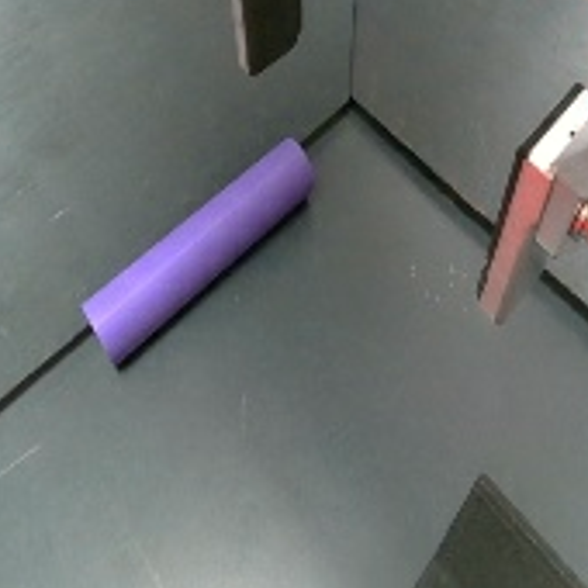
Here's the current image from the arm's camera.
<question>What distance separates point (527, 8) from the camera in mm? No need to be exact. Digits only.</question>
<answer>327</answer>
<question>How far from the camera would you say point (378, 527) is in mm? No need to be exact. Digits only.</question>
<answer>276</answer>
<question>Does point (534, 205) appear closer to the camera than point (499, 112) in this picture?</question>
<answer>Yes</answer>
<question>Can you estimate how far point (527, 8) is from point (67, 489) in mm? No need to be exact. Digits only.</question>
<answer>343</answer>
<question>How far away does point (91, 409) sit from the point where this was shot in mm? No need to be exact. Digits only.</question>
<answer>316</answer>
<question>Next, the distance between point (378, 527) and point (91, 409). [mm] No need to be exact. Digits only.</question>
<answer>166</answer>
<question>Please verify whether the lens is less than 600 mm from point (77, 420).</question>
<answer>Yes</answer>
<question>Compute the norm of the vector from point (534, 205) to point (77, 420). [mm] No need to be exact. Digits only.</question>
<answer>280</answer>
